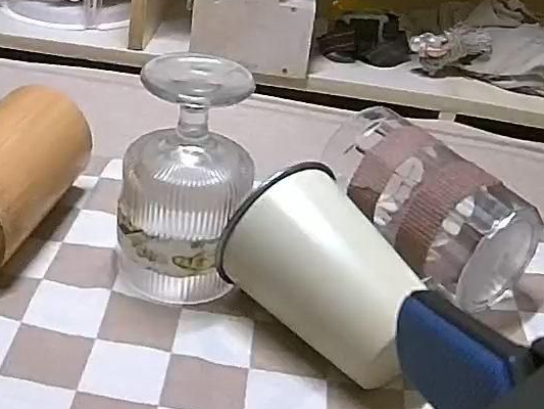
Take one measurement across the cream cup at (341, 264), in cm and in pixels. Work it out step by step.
Real span ≈ 6.8 cm
Edges: (289, 329), (373, 226)
Span in the image = sqrt((373 - 289)^2 + (329 - 226)^2) = 133 px
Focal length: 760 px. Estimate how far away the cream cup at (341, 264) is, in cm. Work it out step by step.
Distance = focal length * real span / span in the image = 760 * 6.8 / 133 = 38.9 cm
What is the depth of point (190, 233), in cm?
40.1
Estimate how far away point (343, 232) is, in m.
0.373
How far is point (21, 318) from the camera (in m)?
0.393
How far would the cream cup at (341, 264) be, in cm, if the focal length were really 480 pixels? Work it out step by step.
Distance = focal length * real span / span in the image = 480 * 6.8 / 133 = 24.5 cm
